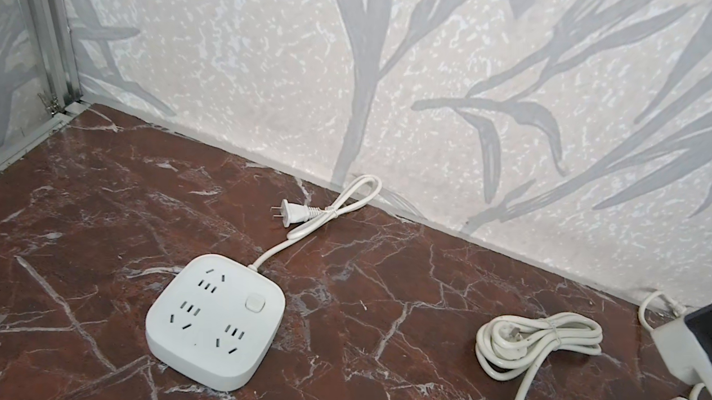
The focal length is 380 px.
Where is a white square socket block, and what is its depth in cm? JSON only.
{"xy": [217, 311], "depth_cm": 32.6}
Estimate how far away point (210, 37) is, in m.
0.460
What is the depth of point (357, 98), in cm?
47.5
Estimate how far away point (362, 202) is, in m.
0.479
